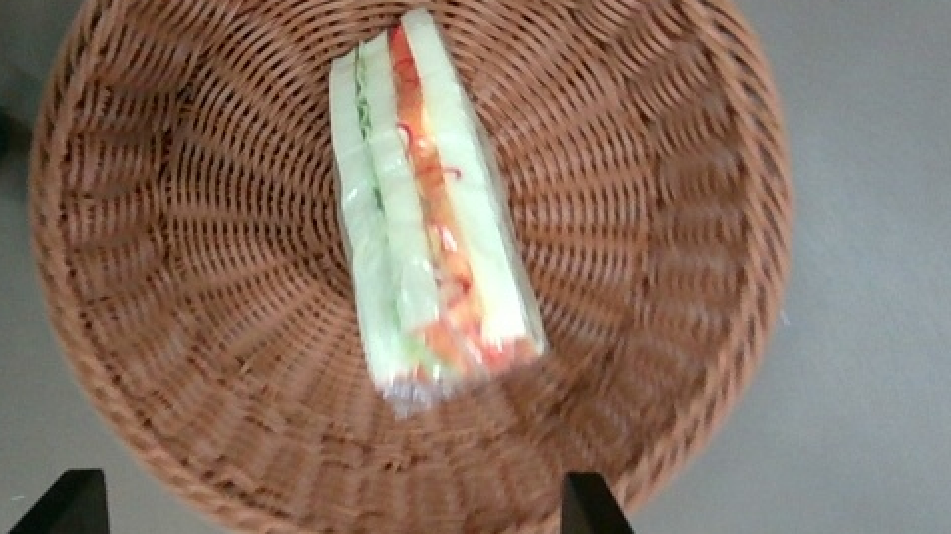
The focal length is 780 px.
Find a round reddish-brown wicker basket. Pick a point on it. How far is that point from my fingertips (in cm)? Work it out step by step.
Where the fingertips would meet: at (340, 483), depth ≈ 16.3 cm
Round reddish-brown wicker basket: at (621, 86), depth ≈ 31.9 cm
Forward = object depth − fingertip depth = 31.9 − 16.3 = 15.6 cm
Right of the fingertips ≈ 10.4 cm
Down from the fingertips ≈ -11.4 cm
Straight-line distance = √(forward² + right² + down²) = √(15.6² + 10.4² + (-11.4)²) = 21.9 cm
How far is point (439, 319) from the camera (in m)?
0.224
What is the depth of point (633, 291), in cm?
33.2
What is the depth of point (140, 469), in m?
0.384
